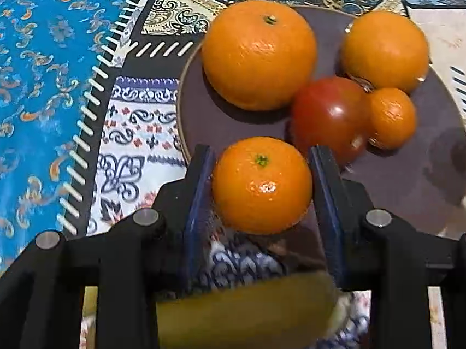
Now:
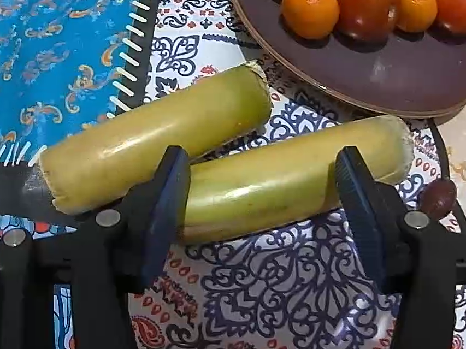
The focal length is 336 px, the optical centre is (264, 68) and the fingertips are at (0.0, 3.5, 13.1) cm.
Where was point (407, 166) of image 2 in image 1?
[343, 322]
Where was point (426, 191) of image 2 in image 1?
[367, 336]
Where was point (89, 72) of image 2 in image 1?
[37, 185]
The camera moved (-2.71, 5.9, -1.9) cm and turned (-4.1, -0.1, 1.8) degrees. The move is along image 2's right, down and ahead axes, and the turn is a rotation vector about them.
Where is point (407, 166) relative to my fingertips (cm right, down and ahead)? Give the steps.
Match in image 1: (343, 322)
Lens distortion: too large to triangulate
Depth ≈ 13.8 cm
Right of the camera ≈ 6.5 cm
Down from the camera ≈ 4.4 cm
From the fingertips = (right, down, depth) - fingertips = (6.5, 4.4, 13.8) - (0.0, 3.5, 13.1) = (6.5, 0.9, 0.7) cm
If I closed now, would that point be between the fingertips? no
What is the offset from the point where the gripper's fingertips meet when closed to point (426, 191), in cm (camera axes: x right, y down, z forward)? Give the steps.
Match in image 1: (367, 336)
Lens distortion: too large to triangulate
Depth ≈ 14.9 cm
Right of the camera ≈ 8.3 cm
Down from the camera ≈ 6.3 cm
From the fingertips = (right, down, depth) - fingertips = (8.3, 6.3, 14.9) - (0.0, 3.5, 13.1) = (8.3, 2.8, 1.8) cm
If I closed now, would that point be between the fingertips? no
